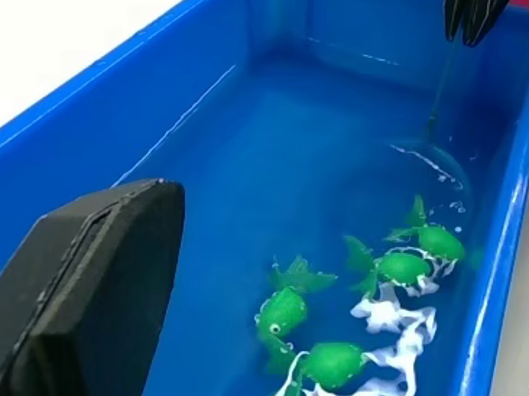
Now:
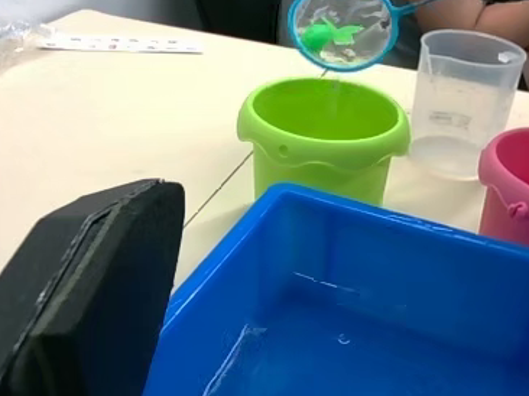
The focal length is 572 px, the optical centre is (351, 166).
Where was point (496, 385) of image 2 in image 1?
[450, 120]
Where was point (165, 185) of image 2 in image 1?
on the gripper
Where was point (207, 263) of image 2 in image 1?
out of view
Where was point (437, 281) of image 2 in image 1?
[401, 28]
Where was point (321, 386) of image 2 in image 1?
[302, 115]
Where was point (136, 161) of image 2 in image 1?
out of view
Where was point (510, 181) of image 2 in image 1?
out of view
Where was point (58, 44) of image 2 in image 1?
out of view
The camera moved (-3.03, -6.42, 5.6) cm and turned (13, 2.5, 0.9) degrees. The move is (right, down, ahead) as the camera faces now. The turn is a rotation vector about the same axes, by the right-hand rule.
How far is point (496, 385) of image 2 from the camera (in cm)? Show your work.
Match in image 1: (450, 120)
Lens distortion: small
Corrected for the turn = (450, 120) rotated by (-13, -2.5, -0.9) degrees = (425, 249)
Parallax in y = 249 - 385 = -136 px
Pixels from centre = 249 - 166 = 83 px
Depth = (focal length × move down - pixels from centre × move ahead) / parallax = (572 × (-6.42) - 83 × 5.6) / (-136) = (-3672.24 - 464.8) / (-136) = -4137.04 / (-136) = 30.4 cm
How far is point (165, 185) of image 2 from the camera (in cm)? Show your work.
Match in image 1: it moves with the camera, so can't triangulate
Estimated depth ≈ 9.2 cm
